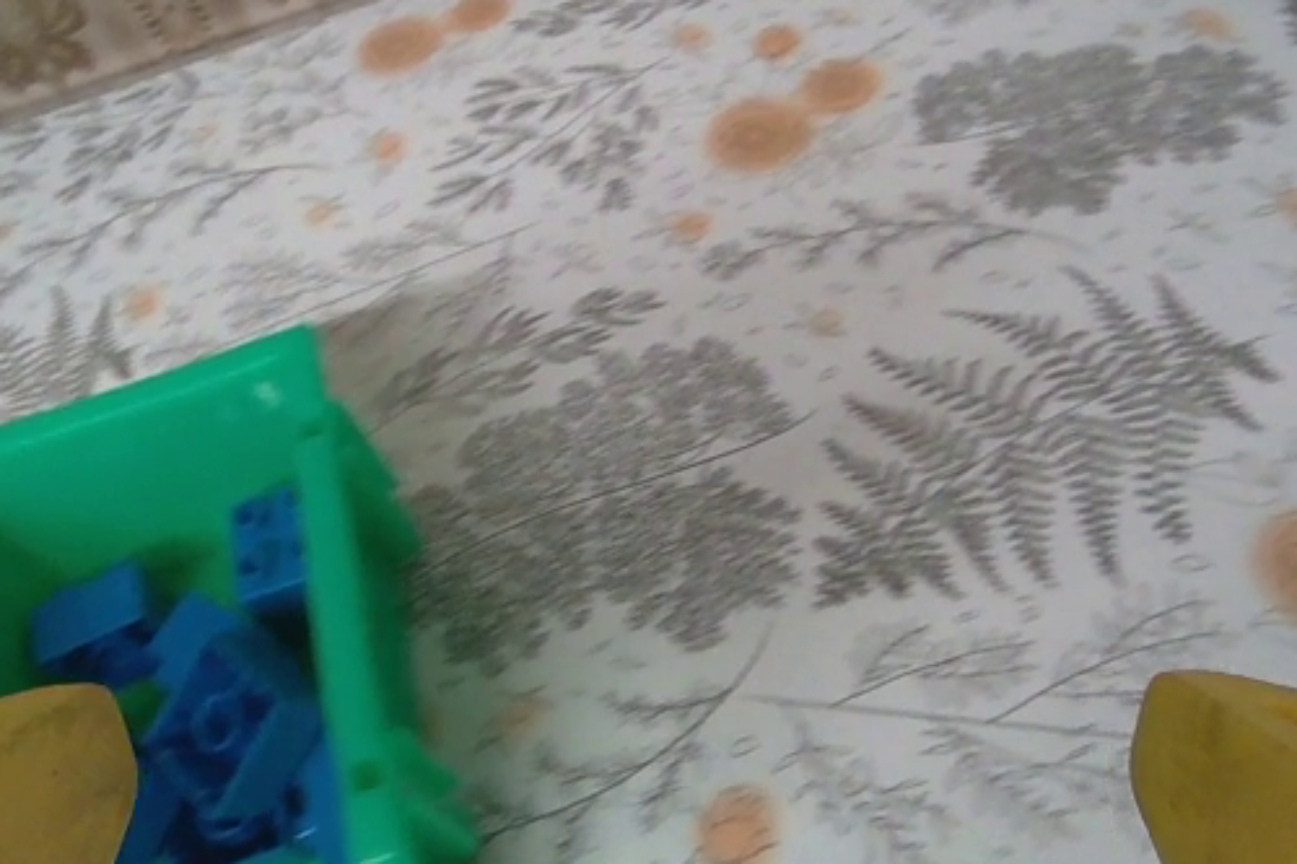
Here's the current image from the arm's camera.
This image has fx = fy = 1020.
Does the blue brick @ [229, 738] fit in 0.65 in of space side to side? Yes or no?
no

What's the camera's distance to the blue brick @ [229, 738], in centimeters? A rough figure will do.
about 24 cm

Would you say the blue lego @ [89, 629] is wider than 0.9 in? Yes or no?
yes

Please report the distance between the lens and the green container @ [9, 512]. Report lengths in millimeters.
about 283 mm

